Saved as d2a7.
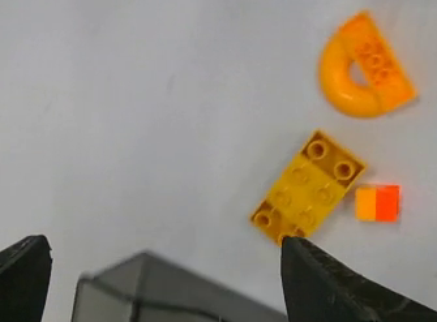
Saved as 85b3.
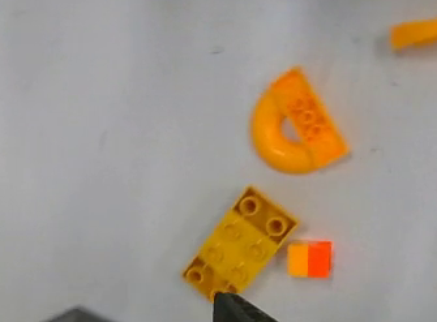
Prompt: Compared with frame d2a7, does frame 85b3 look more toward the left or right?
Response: right

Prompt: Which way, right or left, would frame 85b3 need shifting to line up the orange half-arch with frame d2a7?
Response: right

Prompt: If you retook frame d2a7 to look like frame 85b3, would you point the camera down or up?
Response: up

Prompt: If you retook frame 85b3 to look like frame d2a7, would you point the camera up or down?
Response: down

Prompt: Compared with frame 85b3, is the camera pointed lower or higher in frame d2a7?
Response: lower

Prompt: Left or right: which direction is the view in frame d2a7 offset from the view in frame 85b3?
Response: left

